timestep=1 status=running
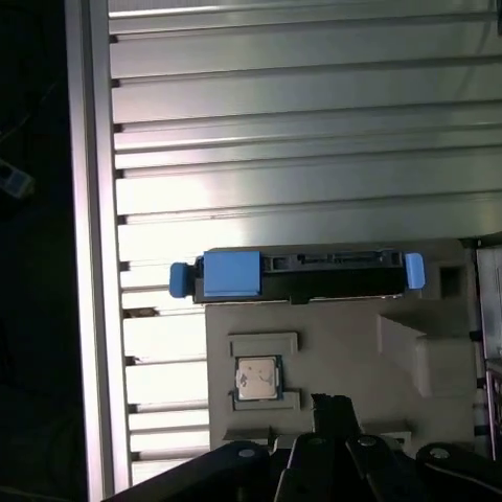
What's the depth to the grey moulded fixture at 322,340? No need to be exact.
34 cm

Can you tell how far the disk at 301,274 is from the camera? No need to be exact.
20 cm

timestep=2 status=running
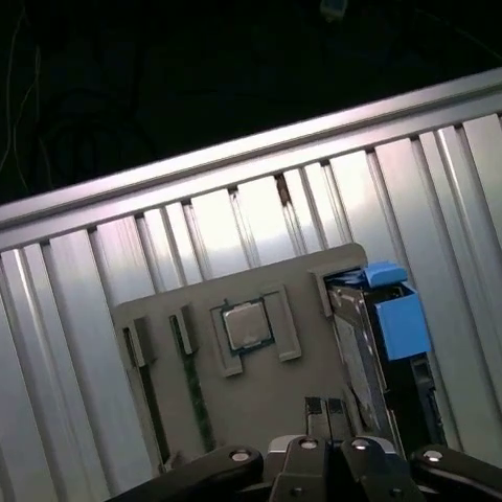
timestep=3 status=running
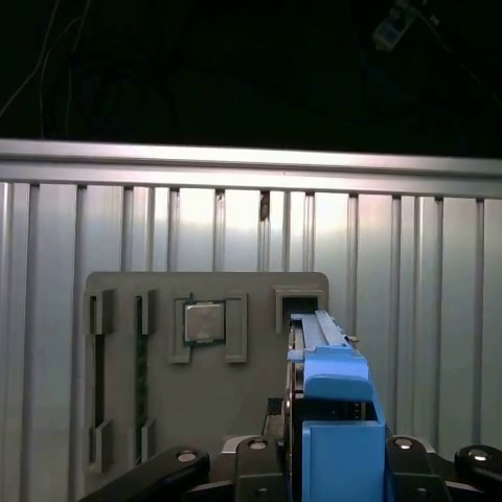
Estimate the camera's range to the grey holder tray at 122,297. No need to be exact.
35 cm

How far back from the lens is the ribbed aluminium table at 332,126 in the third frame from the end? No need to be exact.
36 cm

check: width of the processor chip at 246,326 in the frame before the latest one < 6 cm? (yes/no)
yes

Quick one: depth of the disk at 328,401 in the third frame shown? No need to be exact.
12 cm

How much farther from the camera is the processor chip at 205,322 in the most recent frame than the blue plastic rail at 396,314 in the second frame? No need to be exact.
16 cm

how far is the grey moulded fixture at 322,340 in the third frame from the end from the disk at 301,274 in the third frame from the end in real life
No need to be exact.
16 cm

